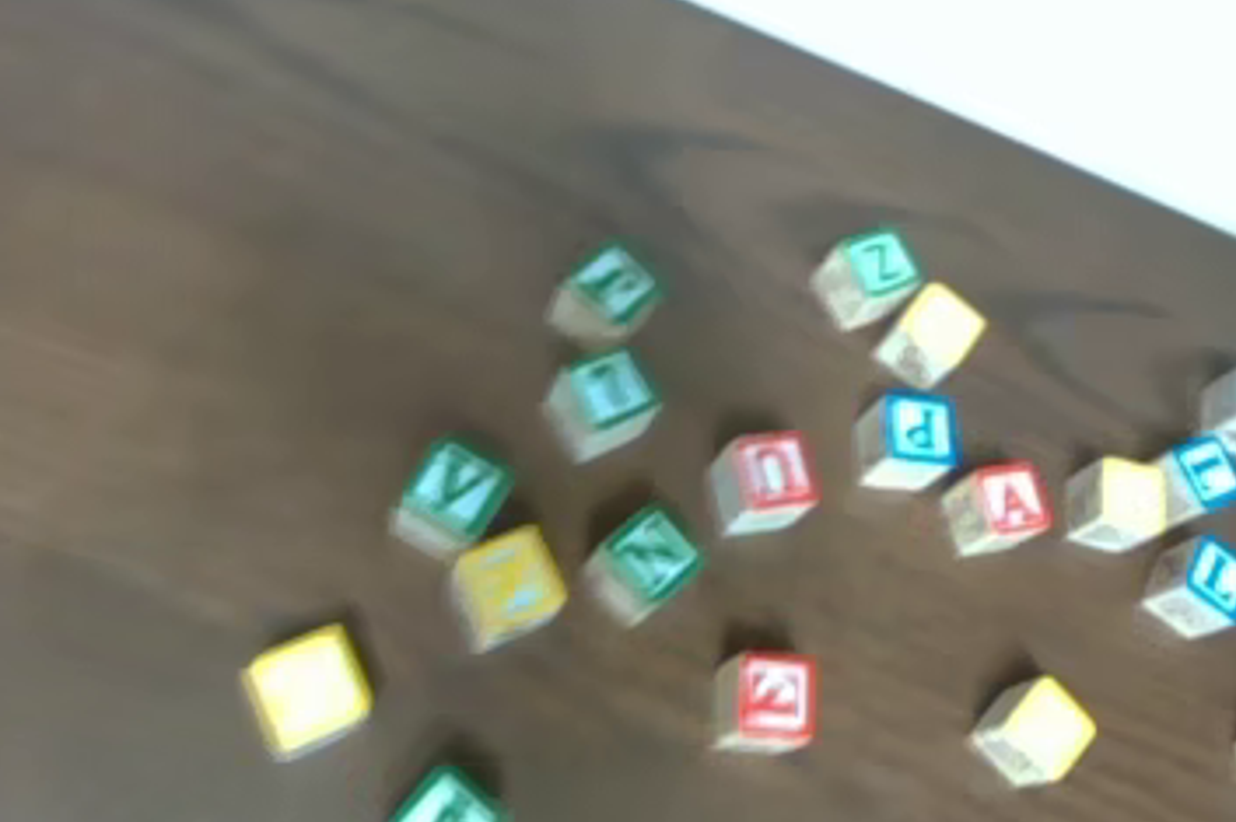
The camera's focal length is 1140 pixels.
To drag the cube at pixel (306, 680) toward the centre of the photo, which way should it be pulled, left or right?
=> right
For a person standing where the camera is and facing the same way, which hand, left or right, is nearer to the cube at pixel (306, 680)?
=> left
